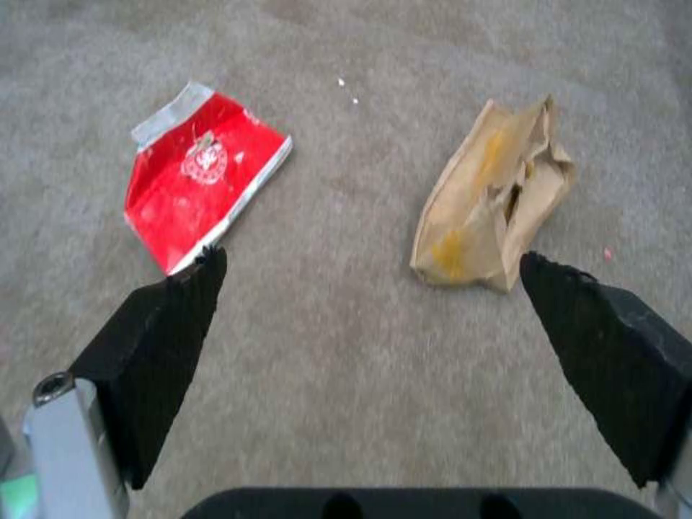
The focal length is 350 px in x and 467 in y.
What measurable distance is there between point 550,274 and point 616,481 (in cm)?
22.9

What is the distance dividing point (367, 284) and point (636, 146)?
0.358 m

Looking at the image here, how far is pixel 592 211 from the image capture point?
1.198ft

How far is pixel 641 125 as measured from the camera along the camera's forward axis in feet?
1.414

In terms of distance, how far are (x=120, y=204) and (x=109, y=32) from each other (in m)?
0.256

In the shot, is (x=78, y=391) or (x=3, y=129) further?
(x=3, y=129)

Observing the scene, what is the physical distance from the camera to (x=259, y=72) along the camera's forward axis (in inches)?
17.83

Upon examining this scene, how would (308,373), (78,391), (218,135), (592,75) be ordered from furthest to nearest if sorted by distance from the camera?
1. (592,75)
2. (218,135)
3. (308,373)
4. (78,391)

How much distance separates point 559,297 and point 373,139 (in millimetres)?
323

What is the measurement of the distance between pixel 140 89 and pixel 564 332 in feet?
1.610

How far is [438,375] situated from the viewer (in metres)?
0.282

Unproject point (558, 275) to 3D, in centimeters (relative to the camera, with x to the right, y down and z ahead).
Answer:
(6.2, 0.3, 10.2)

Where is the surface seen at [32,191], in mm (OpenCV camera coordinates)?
(-321, -53, 355)

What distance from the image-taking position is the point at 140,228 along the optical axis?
30.2 cm

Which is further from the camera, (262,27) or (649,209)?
(262,27)

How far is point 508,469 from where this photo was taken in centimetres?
25.3

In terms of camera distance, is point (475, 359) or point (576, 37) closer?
point (475, 359)

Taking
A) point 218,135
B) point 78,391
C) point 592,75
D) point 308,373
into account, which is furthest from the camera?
point 592,75

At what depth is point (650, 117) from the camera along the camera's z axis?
439 millimetres

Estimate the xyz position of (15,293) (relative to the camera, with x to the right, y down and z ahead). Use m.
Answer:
(-0.289, 0.021, 0.304)

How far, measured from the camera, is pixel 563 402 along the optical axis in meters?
0.276

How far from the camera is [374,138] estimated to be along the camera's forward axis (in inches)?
15.85

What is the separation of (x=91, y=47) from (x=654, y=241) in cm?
68.8
